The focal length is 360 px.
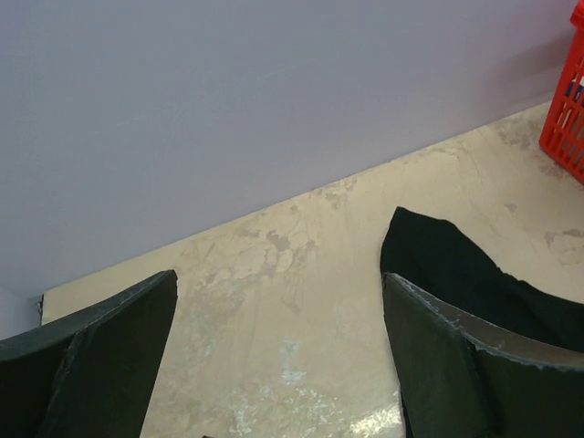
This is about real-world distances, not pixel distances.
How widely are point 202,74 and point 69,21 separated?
13.6 cm

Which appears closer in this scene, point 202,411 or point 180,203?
point 202,411

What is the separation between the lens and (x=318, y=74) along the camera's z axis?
48.0cm

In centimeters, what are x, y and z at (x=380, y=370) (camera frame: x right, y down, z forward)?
(10.6, 19.1, 45.6)

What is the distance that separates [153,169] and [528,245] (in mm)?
560

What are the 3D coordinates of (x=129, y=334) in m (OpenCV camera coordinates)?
(-0.050, 0.034, 0.105)

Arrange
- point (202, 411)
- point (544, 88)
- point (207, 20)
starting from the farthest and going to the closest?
point (544, 88) > point (202, 411) > point (207, 20)

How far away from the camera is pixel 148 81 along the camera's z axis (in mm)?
409

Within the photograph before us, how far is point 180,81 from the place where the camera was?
422 millimetres

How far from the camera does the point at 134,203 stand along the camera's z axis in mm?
533

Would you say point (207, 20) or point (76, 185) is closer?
point (207, 20)

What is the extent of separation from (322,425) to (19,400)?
0.430 metres

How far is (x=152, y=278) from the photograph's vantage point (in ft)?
0.431

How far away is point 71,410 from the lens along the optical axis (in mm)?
79

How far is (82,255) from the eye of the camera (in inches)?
22.43

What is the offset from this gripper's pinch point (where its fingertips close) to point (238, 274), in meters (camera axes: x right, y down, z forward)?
(-0.086, 0.059, 0.418)

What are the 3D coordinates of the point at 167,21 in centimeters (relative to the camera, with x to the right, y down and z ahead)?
(-13.8, -21.1, 37.1)

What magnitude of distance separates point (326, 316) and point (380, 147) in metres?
0.310

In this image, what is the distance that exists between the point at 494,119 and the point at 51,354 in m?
0.778

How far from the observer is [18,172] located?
1.422 ft

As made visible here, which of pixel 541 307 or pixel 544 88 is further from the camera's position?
pixel 544 88

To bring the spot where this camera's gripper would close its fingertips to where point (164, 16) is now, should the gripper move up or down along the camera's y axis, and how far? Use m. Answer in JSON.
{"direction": "up", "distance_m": 0.238}

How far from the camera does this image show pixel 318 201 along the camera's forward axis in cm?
63.0

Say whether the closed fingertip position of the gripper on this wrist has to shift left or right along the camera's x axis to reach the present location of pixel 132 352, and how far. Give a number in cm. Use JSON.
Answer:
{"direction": "left", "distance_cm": 4.3}

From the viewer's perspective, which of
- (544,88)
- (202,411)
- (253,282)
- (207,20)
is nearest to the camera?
(207,20)

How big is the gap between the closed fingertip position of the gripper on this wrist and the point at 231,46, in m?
0.357

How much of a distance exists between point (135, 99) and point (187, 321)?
12.43 inches
